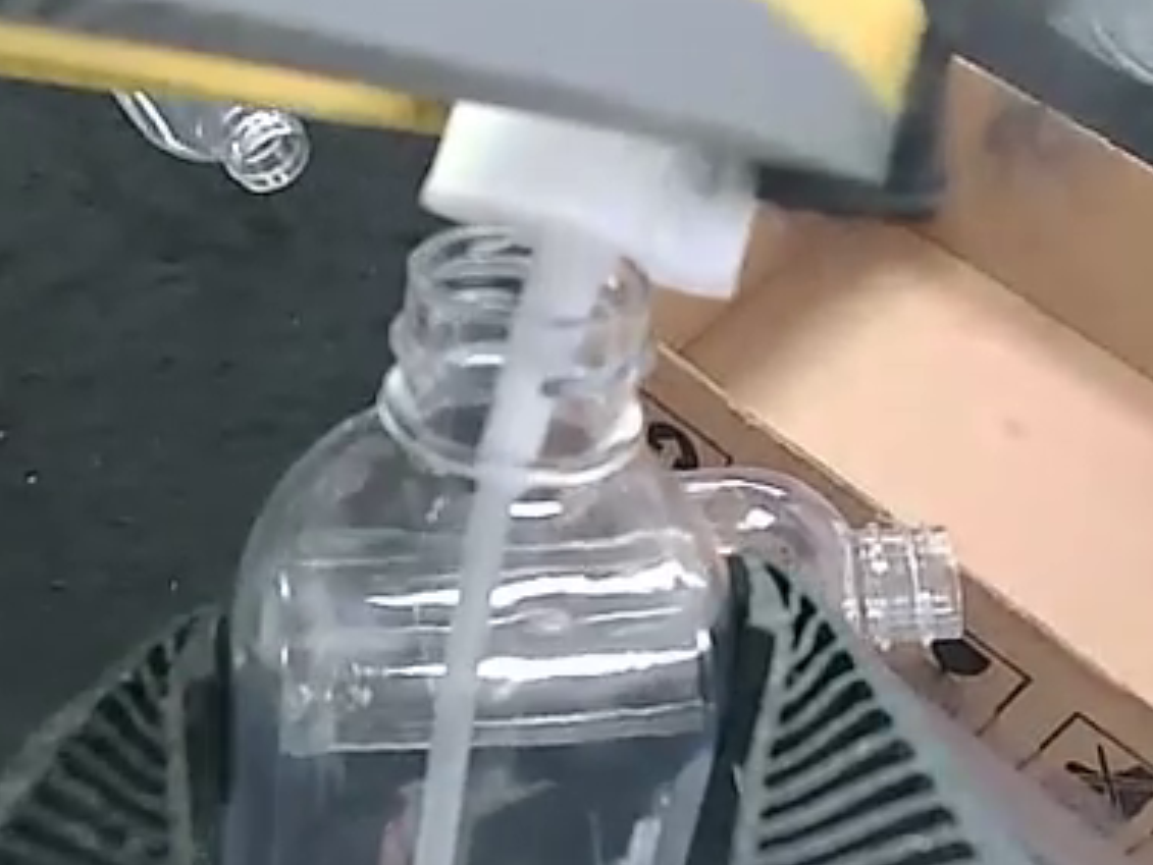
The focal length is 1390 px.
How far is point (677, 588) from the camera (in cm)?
12.0
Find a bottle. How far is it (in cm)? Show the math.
Pixel: (261, 148)
Endpoints: (146, 135), (307, 155)
Size in the image = √((307 - 146)² + (155 - 135)²) = 162 px
Physical size ≈ 3.7 cm
Distance from the camera = focal length × physical size / size in the image = 1390 × 3.7 / 162 = 31.7 cm
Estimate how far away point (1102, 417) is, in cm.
33.3
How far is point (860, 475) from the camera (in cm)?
30.4
